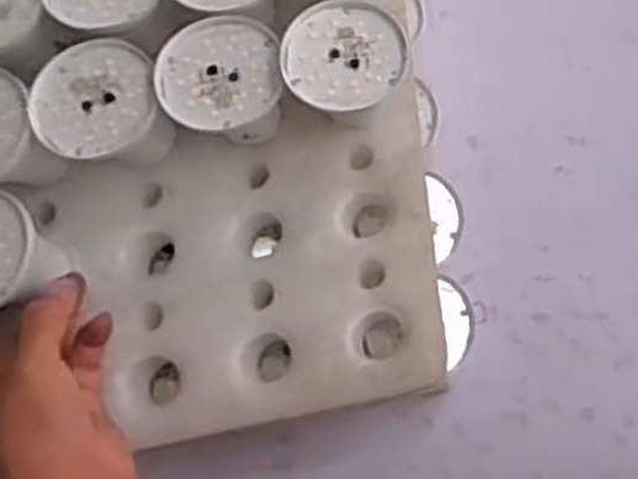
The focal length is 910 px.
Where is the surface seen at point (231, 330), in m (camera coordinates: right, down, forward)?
(-0.042, 0.047, 0.535)

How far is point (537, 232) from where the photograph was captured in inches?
24.93

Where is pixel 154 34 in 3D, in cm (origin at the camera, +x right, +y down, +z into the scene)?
(-8.4, -11.1, 51.8)

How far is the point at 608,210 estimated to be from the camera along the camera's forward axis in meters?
0.621

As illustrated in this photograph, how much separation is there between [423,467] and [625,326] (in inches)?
6.33

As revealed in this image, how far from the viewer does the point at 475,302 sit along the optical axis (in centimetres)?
63.1

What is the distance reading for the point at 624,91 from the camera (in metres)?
0.636

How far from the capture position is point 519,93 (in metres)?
0.662

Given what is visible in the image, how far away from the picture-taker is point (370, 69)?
0.486 m

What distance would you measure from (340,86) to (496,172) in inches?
8.05

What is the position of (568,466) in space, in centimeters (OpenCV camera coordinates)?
(16.2, 14.8, 59.2)

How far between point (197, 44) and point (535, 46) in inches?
10.86

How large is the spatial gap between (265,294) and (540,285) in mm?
199

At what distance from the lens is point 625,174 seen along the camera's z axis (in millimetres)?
623

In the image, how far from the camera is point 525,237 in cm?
63.4

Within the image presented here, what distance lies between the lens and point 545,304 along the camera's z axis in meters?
0.621

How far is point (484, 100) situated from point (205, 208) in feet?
0.751
